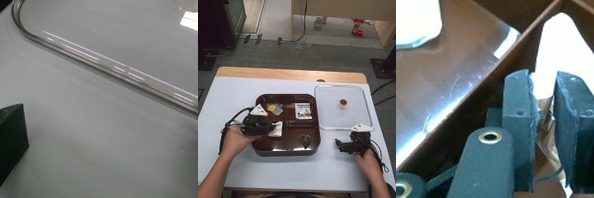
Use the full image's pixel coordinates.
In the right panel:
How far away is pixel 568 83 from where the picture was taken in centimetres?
9.1

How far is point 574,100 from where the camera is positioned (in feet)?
0.266

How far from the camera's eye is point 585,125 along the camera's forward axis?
0.240 ft

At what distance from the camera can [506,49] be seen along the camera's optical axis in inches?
6.53

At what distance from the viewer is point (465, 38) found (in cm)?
16.6

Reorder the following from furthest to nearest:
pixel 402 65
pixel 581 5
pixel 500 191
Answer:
1. pixel 402 65
2. pixel 581 5
3. pixel 500 191

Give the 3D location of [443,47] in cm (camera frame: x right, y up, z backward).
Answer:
(-2.9, 3.0, -16.3)

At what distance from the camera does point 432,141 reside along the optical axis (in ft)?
0.336

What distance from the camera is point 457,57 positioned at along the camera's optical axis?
16.1 cm

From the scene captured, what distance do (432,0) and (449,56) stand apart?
0.118ft

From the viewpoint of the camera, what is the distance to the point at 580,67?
0.101 meters

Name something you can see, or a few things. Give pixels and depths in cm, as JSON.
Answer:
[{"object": "packet", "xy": [570, 51], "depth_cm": 10.3}]

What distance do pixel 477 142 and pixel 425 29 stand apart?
10.7 cm

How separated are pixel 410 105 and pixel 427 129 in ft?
0.053

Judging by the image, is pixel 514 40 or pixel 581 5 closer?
pixel 581 5

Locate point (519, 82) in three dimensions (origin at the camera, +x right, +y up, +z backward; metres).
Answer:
(0.009, 0.006, -0.095)

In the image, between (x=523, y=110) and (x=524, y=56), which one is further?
(x=524, y=56)

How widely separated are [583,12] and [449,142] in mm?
84
